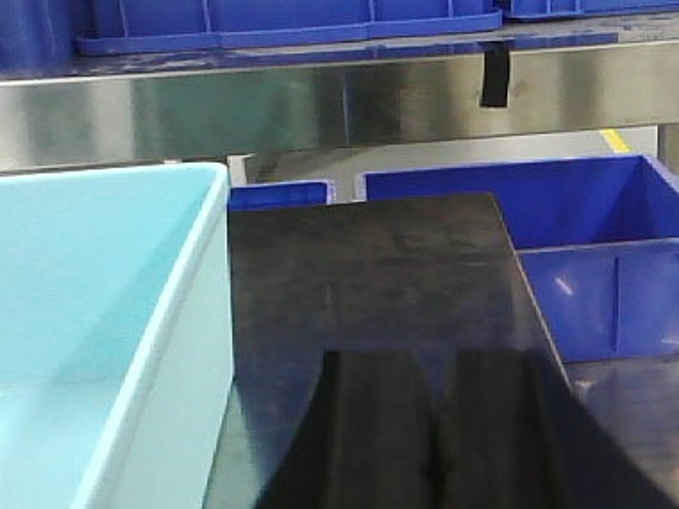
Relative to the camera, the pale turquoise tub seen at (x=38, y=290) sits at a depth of 17 inches.
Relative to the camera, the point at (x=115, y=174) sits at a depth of 16 inches.
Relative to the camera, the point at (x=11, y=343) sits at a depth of 17 inches.
